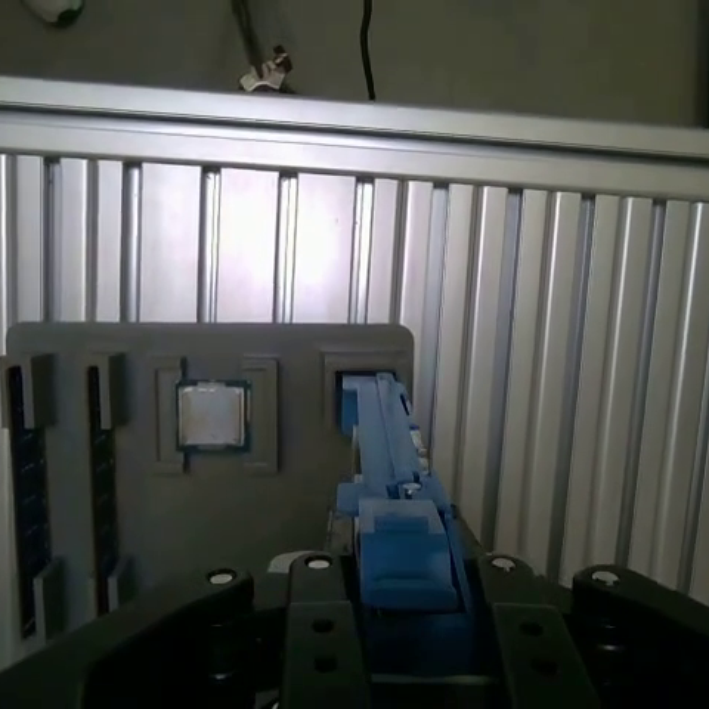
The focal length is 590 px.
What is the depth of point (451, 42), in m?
1.066
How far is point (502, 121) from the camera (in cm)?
29.8
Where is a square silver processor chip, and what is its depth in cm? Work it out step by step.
Location: (210, 405)
Opposite edges: (179, 415), (245, 415)
Span in the image = 245 - 179 = 66 px
Actual span ≈ 3.2 cm
Distance = focal length · actual span / span in the image = 590 · 3.2 / 66 = 28.6 cm
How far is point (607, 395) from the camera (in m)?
0.321
